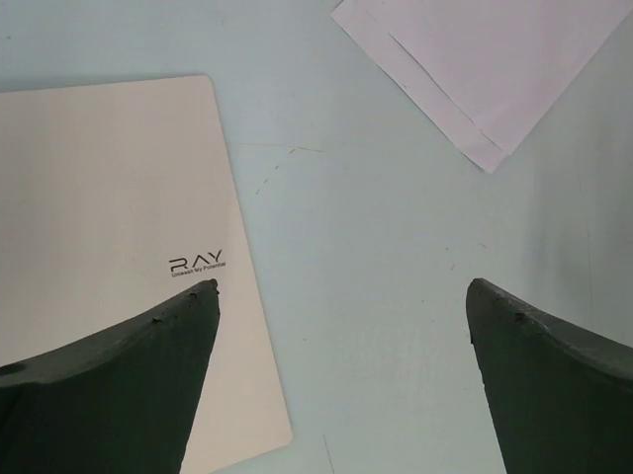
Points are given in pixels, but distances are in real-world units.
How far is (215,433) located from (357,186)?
231mm

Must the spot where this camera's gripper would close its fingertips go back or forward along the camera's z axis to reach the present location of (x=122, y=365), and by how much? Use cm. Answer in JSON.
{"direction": "back", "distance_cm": 6.0}

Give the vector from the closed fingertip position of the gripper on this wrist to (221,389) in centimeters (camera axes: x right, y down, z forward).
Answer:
(-8.2, 10.0, 18.7)

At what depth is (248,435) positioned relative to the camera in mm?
335

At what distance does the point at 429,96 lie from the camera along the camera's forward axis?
1.297 feet

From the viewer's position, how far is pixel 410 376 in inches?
14.28

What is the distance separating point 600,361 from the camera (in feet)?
0.244

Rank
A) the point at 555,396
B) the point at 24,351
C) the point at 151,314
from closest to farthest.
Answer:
the point at 555,396 < the point at 151,314 < the point at 24,351

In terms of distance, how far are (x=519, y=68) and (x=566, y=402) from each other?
422mm

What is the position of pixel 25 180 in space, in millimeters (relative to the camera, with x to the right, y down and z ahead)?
(-217, -43, 331)

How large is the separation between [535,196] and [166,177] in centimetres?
33.9

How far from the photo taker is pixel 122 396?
88mm

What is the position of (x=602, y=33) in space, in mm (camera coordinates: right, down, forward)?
(312, -223, 439)

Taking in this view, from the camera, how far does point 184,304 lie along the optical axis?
12.1 centimetres

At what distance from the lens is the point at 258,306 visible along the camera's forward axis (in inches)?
13.68

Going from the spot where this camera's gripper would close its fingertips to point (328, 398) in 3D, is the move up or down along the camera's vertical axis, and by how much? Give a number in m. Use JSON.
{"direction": "down", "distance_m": 0.114}

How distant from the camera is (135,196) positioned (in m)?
0.343

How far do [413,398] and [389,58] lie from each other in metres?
0.308

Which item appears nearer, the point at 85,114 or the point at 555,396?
the point at 555,396

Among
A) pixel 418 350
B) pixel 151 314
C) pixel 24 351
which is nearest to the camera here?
pixel 151 314

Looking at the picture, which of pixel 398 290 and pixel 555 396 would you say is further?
pixel 398 290

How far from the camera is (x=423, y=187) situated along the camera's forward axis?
0.384 meters

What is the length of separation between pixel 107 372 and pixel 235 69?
13.09 inches

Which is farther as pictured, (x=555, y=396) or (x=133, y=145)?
(x=133, y=145)

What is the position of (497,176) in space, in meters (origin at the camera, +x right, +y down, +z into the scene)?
(0.174, -0.059, 0.398)

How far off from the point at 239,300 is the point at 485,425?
0.243 m

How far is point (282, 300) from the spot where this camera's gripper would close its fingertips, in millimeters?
209
